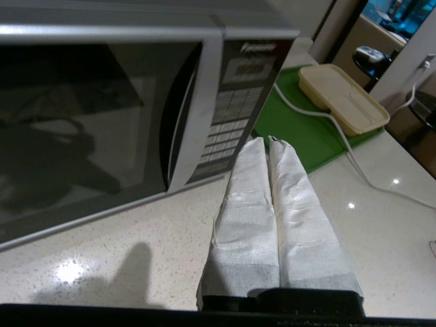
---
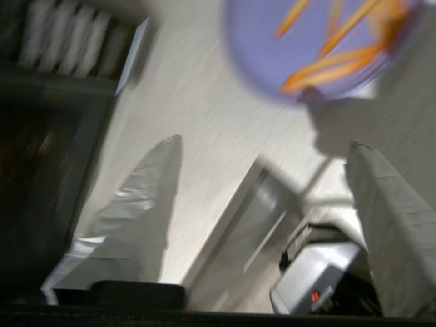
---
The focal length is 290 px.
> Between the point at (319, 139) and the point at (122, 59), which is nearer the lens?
The closer one is the point at (319, 139).
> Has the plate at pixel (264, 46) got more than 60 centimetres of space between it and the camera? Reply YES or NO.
NO
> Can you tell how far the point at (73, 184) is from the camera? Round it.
Depth: 50 centimetres.
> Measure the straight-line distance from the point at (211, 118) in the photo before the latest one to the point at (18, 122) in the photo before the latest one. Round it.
Around 17 centimetres, point to point.
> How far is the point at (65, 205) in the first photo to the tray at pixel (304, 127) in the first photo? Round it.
That's roughly 54 centimetres.
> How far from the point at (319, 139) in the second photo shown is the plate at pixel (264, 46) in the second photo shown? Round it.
Roughly 13 centimetres.
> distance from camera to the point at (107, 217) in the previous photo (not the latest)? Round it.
Close to 43 centimetres.
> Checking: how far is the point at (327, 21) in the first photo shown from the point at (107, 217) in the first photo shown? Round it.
My estimate is 93 centimetres.
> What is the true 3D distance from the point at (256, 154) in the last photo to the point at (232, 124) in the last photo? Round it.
It comes to 5 centimetres.
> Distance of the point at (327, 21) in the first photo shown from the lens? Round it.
96 centimetres, roughly.
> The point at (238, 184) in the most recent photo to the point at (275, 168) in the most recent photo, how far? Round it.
It comes to 6 centimetres.
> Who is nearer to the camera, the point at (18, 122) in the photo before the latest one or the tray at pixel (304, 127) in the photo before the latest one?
Should be the point at (18, 122) in the photo before the latest one.
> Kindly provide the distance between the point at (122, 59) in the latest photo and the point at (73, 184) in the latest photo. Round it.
It comes to 23 centimetres.
